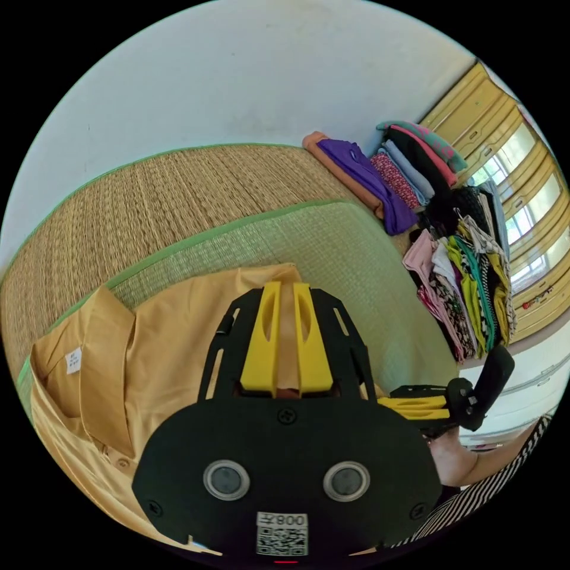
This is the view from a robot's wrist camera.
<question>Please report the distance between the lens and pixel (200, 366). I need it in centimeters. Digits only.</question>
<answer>16.8</answer>
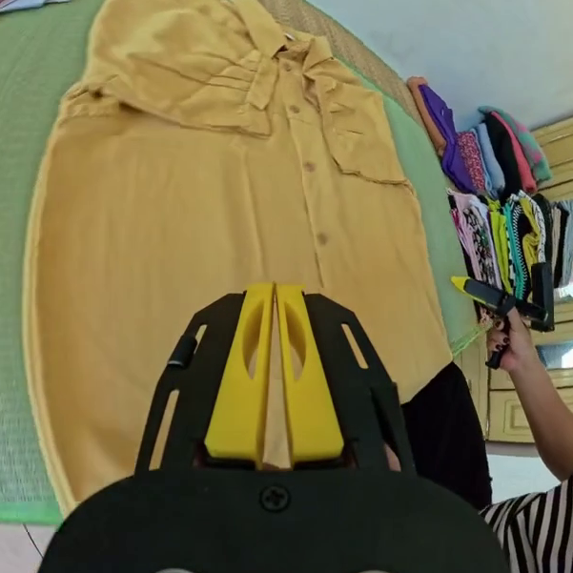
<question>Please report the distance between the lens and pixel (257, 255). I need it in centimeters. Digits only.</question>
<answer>32.4</answer>
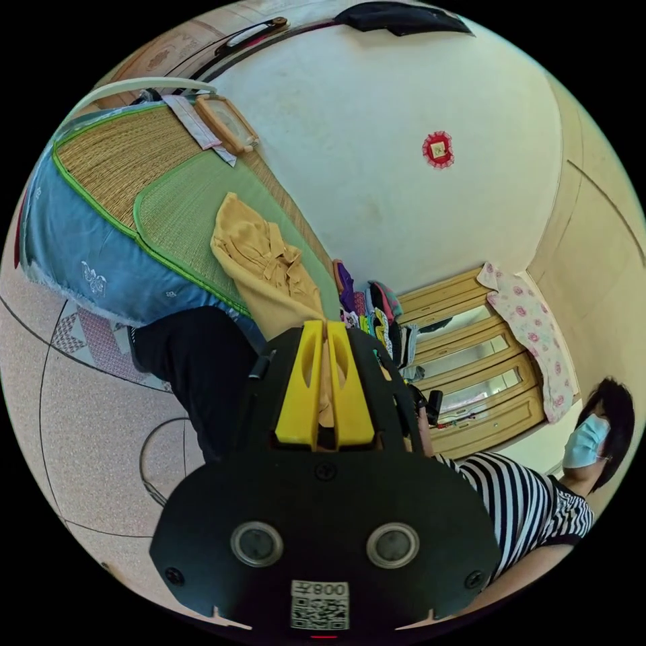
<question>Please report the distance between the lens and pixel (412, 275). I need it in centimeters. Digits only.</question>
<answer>231.9</answer>
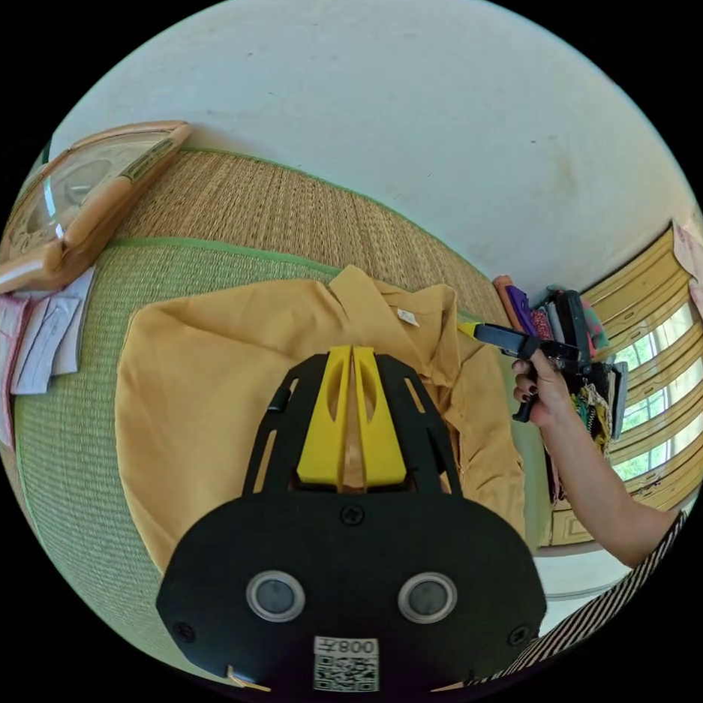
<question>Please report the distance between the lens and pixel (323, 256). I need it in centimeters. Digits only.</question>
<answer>33.0</answer>
